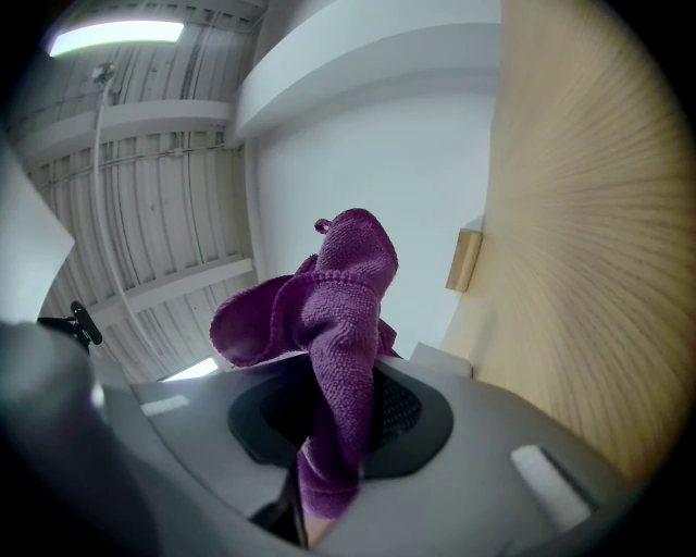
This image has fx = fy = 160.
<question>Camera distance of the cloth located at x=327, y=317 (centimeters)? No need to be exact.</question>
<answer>8</answer>
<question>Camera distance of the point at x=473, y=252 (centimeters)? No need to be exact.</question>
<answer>46</answer>
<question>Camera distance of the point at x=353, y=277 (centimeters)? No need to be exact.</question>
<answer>9</answer>
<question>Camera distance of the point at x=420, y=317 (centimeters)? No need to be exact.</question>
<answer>77</answer>
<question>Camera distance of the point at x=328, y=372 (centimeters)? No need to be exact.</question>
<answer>7</answer>
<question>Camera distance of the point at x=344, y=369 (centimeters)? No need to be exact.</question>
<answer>7</answer>
